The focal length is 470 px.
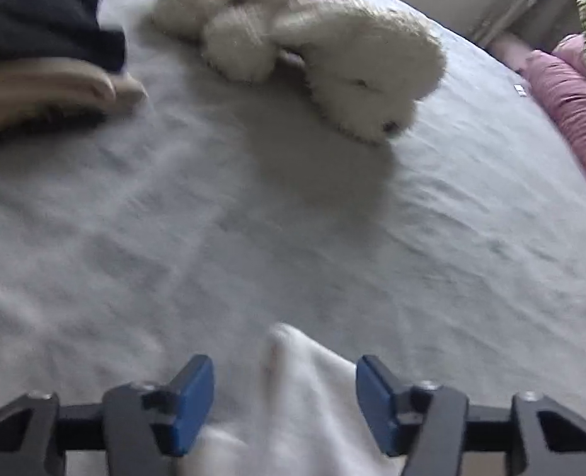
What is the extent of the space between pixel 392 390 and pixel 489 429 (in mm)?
26

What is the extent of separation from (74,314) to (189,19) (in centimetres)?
29.7

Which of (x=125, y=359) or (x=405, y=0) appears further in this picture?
(x=405, y=0)

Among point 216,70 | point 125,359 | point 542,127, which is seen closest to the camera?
point 125,359

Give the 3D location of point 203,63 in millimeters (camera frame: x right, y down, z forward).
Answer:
(-72, -143, 364)

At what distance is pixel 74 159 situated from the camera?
22.8cm

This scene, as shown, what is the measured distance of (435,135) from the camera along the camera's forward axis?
1.643 ft

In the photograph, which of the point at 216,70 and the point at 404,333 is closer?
the point at 404,333

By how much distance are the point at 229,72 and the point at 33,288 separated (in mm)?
249

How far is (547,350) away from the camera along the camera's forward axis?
31.5 cm

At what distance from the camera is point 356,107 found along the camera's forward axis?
1.260ft

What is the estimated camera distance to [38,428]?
7.3 cm

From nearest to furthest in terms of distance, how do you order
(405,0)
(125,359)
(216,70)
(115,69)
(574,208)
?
(125,359) < (115,69) < (216,70) < (574,208) < (405,0)

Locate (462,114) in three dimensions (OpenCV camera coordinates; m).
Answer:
(0.241, -0.176, 0.623)

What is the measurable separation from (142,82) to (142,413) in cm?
27.5

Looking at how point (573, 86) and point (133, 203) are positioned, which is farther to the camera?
point (573, 86)

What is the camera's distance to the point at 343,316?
24.2 cm

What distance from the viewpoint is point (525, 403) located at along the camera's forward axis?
86mm

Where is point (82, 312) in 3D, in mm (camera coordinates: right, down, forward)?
(-84, 29, 173)

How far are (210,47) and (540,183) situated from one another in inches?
18.92

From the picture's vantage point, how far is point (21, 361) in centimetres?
14.6

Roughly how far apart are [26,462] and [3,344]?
0.355 ft

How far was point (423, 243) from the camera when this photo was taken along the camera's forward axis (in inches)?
13.00
